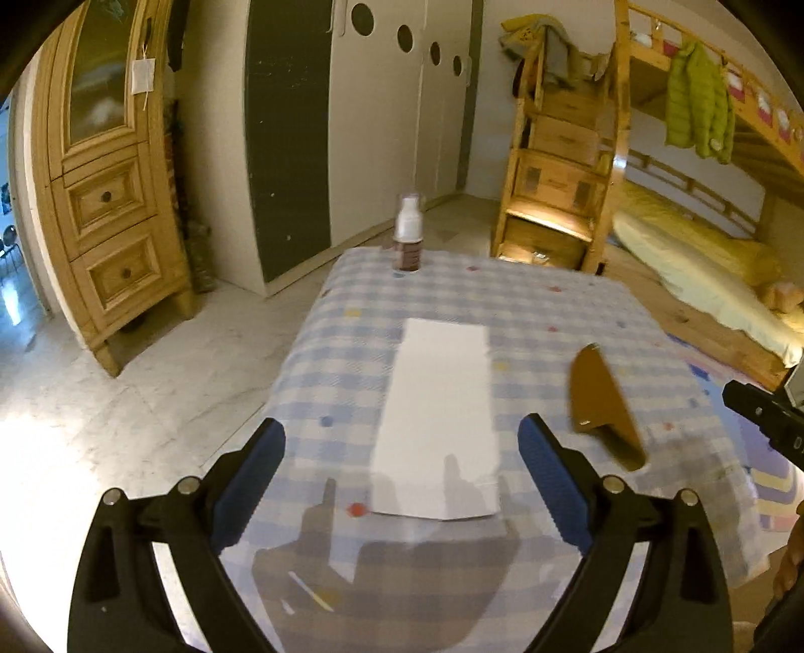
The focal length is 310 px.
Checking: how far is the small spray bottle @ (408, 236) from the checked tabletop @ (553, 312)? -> Around 18.6 cm.
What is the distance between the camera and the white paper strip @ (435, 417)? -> Around 20.6 cm.
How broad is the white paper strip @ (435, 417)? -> Around 7.9 cm.
